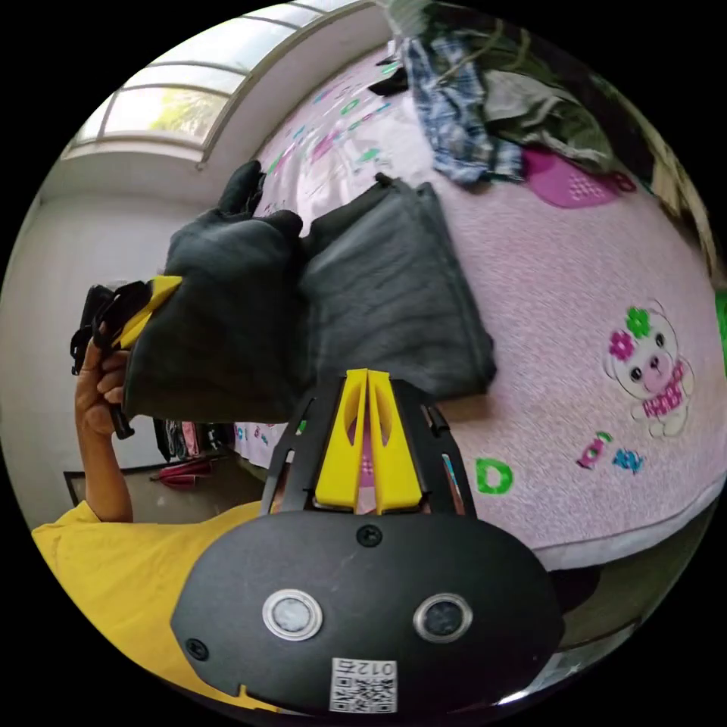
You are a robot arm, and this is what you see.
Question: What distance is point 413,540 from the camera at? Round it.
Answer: 0.04 meters

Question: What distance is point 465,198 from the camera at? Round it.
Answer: 0.23 meters

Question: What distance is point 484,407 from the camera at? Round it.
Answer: 0.23 meters

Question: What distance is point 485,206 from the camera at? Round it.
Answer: 0.22 meters

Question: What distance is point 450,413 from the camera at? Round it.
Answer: 0.25 meters

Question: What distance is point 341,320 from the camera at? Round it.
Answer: 0.33 meters

